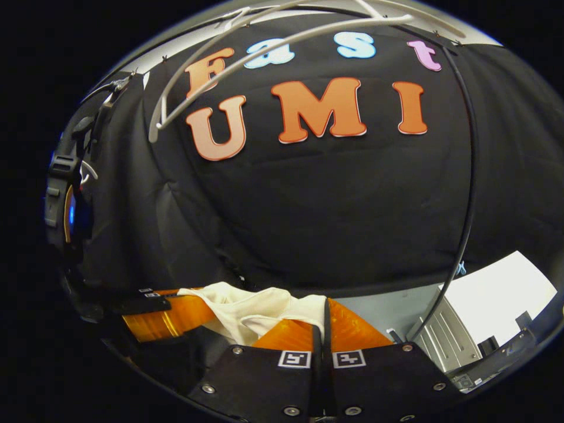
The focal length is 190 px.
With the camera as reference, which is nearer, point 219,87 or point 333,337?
point 333,337

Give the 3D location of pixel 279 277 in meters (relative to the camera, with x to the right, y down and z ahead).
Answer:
(-0.030, 0.468, 1.113)

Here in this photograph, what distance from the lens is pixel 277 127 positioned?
74.9 centimetres

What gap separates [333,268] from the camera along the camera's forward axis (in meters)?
1.004

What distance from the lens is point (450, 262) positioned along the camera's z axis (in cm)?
85.7

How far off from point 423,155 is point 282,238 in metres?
0.850

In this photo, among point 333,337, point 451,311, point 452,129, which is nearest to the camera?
point 333,337

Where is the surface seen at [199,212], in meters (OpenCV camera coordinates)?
(-0.428, 0.006, 0.901)

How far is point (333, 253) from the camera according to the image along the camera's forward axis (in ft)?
3.145

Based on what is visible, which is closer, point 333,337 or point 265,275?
point 333,337

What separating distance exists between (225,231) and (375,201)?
2.517 feet

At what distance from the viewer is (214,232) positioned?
3.130 ft

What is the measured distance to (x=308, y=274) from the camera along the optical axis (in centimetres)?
105.5

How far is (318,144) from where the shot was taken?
0.743 m

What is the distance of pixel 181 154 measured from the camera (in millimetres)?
803

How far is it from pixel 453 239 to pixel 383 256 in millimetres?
518

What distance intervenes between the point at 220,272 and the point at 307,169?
32.89 inches

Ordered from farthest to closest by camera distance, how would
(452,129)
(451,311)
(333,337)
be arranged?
(452,129)
(451,311)
(333,337)

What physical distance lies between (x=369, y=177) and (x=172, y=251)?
114.3cm

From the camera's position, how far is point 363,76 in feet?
1.857

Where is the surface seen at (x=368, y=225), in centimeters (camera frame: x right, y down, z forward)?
(42.1, 8.0, 84.9)

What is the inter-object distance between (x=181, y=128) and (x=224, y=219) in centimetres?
58.8
